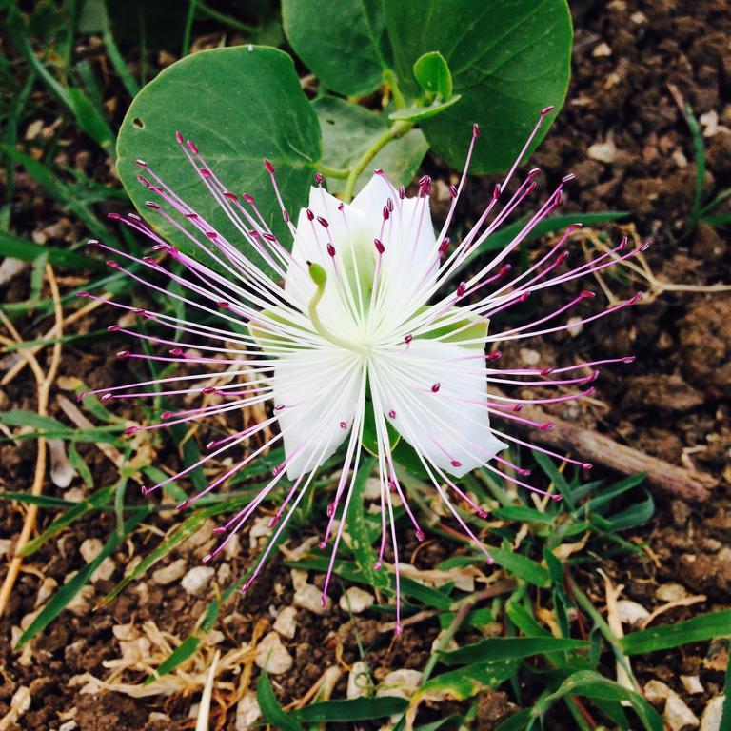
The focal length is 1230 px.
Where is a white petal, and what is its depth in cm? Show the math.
Location: (440, 409)
Opposite edges: (402, 350), (481, 464)
Span in the image = sqrt((481 - 402)^2 + (464 - 350)^2) = 139 px
Real span ≈ 1.8 cm
Distance from the camera = focal length * real span / span in the image = 1230 * 1.8 / 139 = 15.9 cm
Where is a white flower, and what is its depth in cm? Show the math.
Location: (351, 342)
Opposite edges: (85, 292), (625, 361)
Span in the image = sqrt((625 - 85)^2 + (361 - 292)^2) = 544 px
Real span ≈ 7.2 cm
Distance from the camera = focal length * real span / span in the image = 1230 * 7.2 / 544 = 16.3 cm
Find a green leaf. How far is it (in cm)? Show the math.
Location: (224, 135)
Opposite edges: (117, 166), (313, 112)
Span in the image = sqrt((313 - 117)^2 + (166 - 112)^2) = 203 px
Real span ≈ 2.9 cm
Distance from the camera = focal length * real span / span in the image = 1230 * 2.9 / 203 = 17.6 cm
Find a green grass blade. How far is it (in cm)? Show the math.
Location: (510, 648)
Opposite edges: (440, 658), (590, 642)
Span in the image = sqrt((590 - 440)^2 + (658 - 642)^2) = 151 px
Real span ≈ 2.1 cm
Distance from the camera = focal length * real span / span in the image = 1230 * 2.1 / 151 = 17.1 cm
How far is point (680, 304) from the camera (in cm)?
20.9
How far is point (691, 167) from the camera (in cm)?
21.6
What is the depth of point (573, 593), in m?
0.187
